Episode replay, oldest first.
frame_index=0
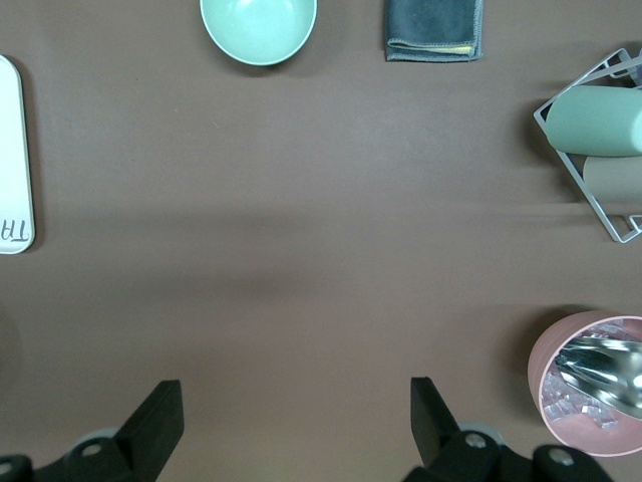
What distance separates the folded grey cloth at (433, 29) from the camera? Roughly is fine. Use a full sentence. The camera is separated from the folded grey cloth at (433, 29) by 0.49 m.
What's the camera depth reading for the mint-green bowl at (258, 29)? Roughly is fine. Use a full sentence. The camera is separated from the mint-green bowl at (258, 29) by 0.49 m.
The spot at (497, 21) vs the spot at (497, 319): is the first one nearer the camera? Yes
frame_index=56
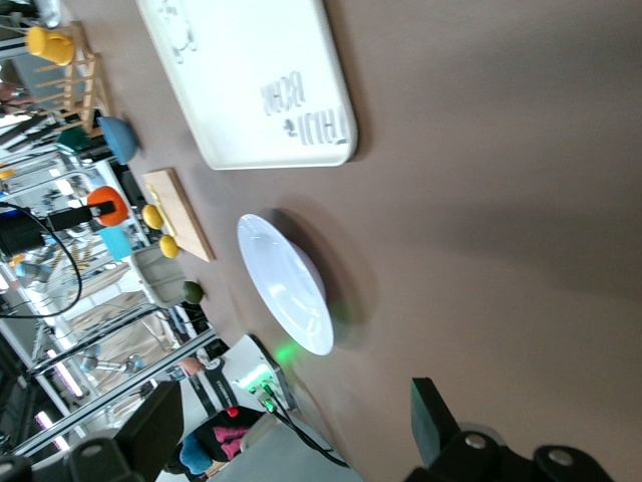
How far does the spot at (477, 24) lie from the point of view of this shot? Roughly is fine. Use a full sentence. The distance between the lens and the spot at (477, 24) is 0.20 m.
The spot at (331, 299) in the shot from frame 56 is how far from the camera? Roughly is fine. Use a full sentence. The image puts the spot at (331, 299) in the shot from frame 56 at a depth of 0.51 m.
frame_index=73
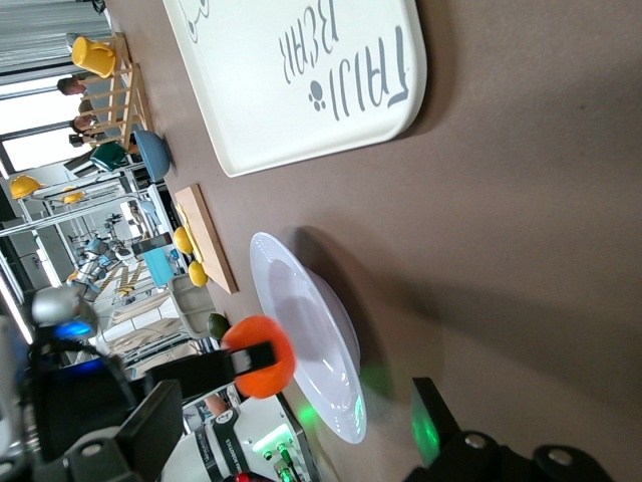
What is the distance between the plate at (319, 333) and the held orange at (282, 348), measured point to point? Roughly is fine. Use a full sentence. The straight-line distance between the plate at (319, 333) and the held orange at (282, 348) is 0.04 m.
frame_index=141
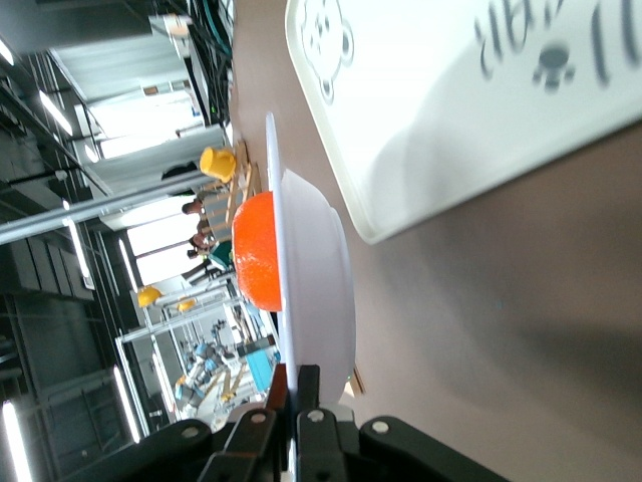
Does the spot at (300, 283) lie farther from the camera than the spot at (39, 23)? No
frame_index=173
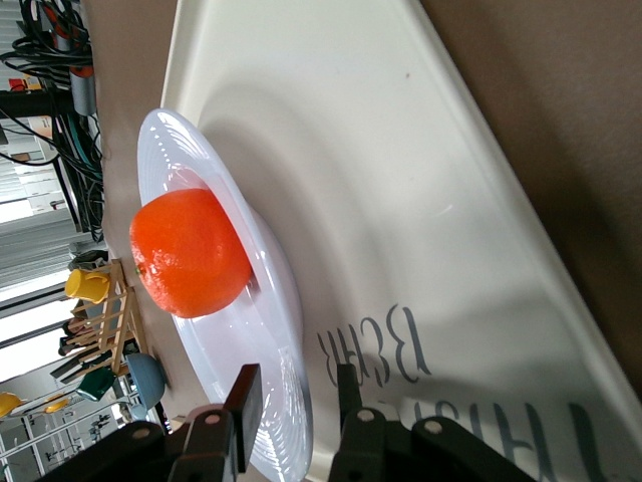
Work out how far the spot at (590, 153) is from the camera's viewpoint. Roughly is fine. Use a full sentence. Relative to the camera, the spot at (590, 153) sits at a depth of 0.08 m.
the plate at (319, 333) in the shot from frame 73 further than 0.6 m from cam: No
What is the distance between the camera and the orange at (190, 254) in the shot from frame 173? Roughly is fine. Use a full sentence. The distance between the lens and the orange at (190, 254) in the shot from frame 173 is 0.20 m.
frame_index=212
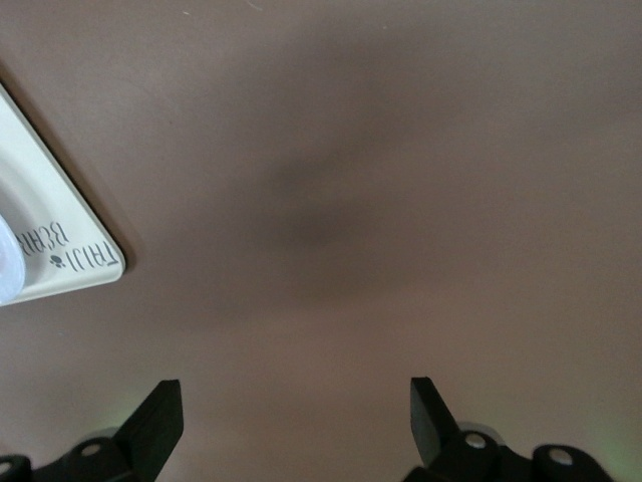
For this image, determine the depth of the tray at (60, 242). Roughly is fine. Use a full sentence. The tray at (60, 242) has a depth from the camera of 0.46 m.
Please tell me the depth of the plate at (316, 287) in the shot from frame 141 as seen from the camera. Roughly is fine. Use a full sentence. The distance between the camera and the plate at (316, 287) in the shot from frame 141 comes out to 0.17 m.
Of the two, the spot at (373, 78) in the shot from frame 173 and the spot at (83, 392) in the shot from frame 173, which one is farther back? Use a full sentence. Of the spot at (373, 78) in the shot from frame 173 and the spot at (83, 392) in the shot from frame 173, the camera is farther from the spot at (83, 392) in the shot from frame 173.
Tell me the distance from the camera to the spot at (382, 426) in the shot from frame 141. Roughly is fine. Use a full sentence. The scene depth at the spot at (382, 426) in the shot from frame 141 is 0.11 m.
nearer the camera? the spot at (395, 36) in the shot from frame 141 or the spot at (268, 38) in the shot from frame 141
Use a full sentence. Comparing the spot at (395, 36) in the shot from frame 141 with the spot at (268, 38) in the shot from frame 141, the nearer to the camera is the spot at (395, 36) in the shot from frame 141.
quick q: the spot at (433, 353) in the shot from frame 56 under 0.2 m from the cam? No
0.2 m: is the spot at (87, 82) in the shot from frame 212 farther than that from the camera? Yes
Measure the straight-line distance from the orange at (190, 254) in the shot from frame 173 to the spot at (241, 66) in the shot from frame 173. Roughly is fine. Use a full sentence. The real-world distance between the orange at (190, 254) in the shot from frame 173 and the spot at (241, 66) in the shot from frame 173 is approximately 0.10 m.
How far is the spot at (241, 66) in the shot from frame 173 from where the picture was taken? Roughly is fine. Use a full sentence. In camera coordinates, the spot at (241, 66) in the shot from frame 173 has a depth of 0.19 m.
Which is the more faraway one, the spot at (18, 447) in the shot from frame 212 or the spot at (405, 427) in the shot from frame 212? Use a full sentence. Between the spot at (18, 447) in the shot from frame 212 and the spot at (405, 427) in the shot from frame 212, the one lying at greater depth is the spot at (18, 447) in the shot from frame 212.
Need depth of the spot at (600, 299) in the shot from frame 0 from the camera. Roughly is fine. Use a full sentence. The depth of the spot at (600, 299) in the shot from frame 0 is 0.57 m.
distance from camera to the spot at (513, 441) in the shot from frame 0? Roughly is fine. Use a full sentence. Along the camera's viewing axis, the spot at (513, 441) in the shot from frame 0 is 0.61 m out.
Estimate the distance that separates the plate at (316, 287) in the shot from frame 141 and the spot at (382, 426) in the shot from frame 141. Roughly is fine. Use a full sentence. Going straight from the plate at (316, 287) in the shot from frame 141 to the spot at (382, 426) in the shot from frame 141 covers 0.07 m.
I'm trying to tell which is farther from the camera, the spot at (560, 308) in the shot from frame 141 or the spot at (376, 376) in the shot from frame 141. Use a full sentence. Of the spot at (560, 308) in the shot from frame 141 and the spot at (376, 376) in the shot from frame 141, the more distant from the viewpoint is the spot at (376, 376) in the shot from frame 141.
